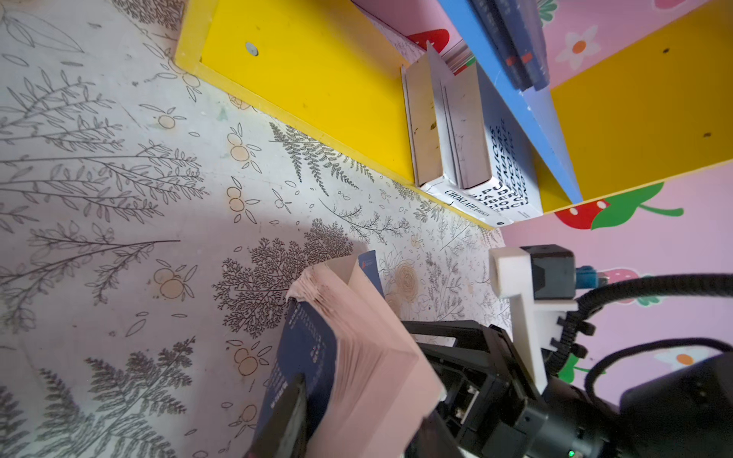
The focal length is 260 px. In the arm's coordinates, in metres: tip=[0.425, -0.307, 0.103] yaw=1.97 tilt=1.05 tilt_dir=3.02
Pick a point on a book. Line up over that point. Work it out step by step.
Book: pixel (525, 45)
Spot straight below the gripper: (254, 376)
Gap right in the image: about 0.072 m
Gap up in the image: about 0.169 m
Image right, in the arm's axes = (cos(yaw), sin(yaw)) = (cos(1.97), sin(1.97)) = (-0.389, 0.921)
Image up, in the arm's axes = (-sin(yaw), cos(yaw)) = (-0.921, -0.389)
Move = gap right * image right + gap up * image up = 0.072 * (-0.389, 0.921) + 0.169 * (-0.921, -0.389) = (-0.184, 0.001) m
New position = tip + move = (0.425, -0.307) + (-0.184, 0.001) = (0.241, -0.306) m
Distance to move = sqrt((-0.184)^2 + 0.001^2) = 0.184 m
Lined up before moving (within 0.02 m)? 0.184 >= 0.02, so no
